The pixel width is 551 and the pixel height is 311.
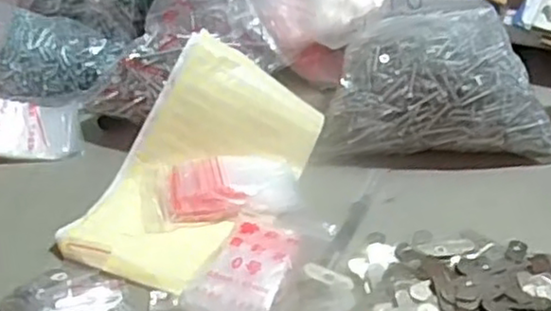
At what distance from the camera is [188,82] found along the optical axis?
53.8cm

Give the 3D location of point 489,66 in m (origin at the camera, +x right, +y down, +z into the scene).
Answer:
(0.167, -0.069, 0.542)

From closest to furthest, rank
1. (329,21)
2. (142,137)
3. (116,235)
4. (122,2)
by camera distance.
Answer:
(116,235) < (142,137) < (329,21) < (122,2)

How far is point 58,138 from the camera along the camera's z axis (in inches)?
22.01

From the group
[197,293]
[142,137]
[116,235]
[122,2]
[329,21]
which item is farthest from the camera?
[122,2]

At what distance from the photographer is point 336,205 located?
0.501m

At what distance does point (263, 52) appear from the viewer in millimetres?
620

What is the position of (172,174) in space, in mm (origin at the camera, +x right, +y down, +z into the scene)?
(-76, 14, 511)

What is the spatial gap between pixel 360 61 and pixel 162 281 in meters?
0.243

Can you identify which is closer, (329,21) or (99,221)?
(99,221)

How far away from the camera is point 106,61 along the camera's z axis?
0.618m

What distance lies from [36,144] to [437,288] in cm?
33.1

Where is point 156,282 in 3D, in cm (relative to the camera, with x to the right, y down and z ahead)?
(-7.6, 8.0, 44.0)

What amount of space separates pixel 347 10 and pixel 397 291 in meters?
0.262

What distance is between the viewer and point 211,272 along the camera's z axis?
0.429 metres

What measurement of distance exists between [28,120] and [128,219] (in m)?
0.142

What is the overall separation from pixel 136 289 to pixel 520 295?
0.232 m

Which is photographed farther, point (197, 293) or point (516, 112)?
point (516, 112)

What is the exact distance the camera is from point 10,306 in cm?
40.4

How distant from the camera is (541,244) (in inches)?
19.09

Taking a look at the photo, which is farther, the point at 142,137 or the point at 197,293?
the point at 142,137

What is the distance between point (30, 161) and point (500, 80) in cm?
37.8

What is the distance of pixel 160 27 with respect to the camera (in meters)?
0.587
